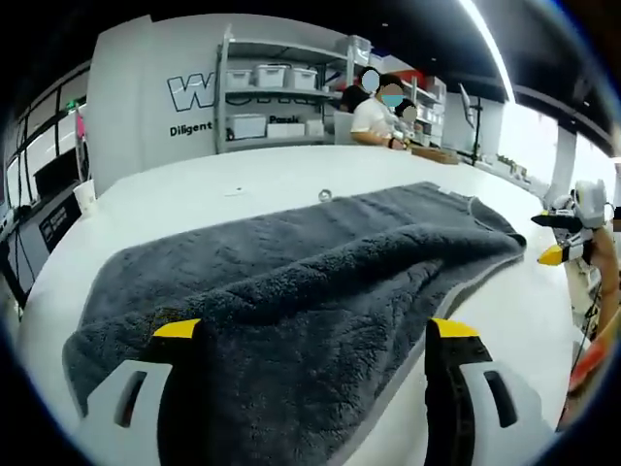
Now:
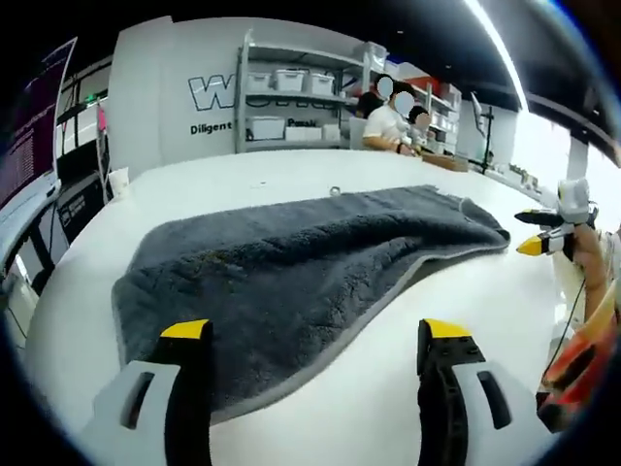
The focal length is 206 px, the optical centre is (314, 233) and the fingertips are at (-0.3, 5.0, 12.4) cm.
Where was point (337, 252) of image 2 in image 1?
[338, 298]
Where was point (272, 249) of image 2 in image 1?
[242, 304]
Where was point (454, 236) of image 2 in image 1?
[475, 251]
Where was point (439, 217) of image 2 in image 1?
[459, 230]
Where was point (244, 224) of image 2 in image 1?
[212, 252]
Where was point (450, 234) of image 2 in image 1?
[472, 250]
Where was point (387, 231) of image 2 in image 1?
[404, 257]
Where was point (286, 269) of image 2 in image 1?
[268, 330]
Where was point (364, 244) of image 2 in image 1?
[376, 280]
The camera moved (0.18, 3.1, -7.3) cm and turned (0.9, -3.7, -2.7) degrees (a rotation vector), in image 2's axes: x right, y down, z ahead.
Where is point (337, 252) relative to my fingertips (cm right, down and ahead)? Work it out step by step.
Same point in image 1: (338, 298)
Lens distortion: small
Corrected for the turn = (338, 298) rotated by (-0.9, 3.7, 2.7) degrees = (349, 304)
Disparity in y = 304 − 252 = 52 px
Pixels from centre = 304 − 233 = 71 px
Depth = (focal length × move down − pixels from centre × move ahead) ÷ disparity = (206 × 3.1 − 71 × (-7.3)) ÷ 52 = (638.6 − (-518.3)) ÷ 52 = 1156.9 ÷ 52 = 22.2 cm
Right of the camera ≈ 2.4 cm
Down from the camera ≈ 2.2 cm
From the fingertips = (right, down, depth) − fingertips = (2.4, 2.2, 22.2) − (-0.3, 5.0, 12.4) = (2.7, -2.8, 9.8) cm
Would closing now pinch that exact spot? no
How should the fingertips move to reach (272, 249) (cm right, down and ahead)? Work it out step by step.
Same point in image 1: (242, 304)
Lens distortion: too large to triangulate
Depth by eye ≈ 20.3 cm
Right of the camera ≈ -4.3 cm
Down from the camera ≈ 1.6 cm
From the fingertips = (right, down, depth) − fingertips = (-4.3, 1.6, 20.3) − (-0.3, 5.0, 12.4) = (-4.0, -3.4, 7.9) cm
Would closing now pinch that exact spot? no
